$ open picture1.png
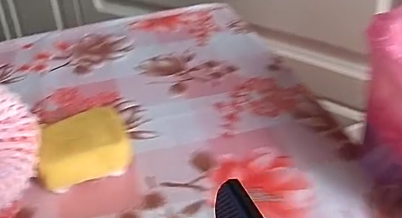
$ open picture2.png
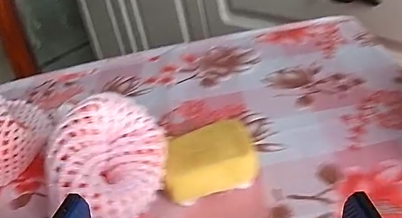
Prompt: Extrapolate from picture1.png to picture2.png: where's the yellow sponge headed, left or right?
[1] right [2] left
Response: 1

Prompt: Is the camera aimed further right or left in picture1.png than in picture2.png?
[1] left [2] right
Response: 2

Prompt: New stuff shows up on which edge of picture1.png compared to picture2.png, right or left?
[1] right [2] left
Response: 1

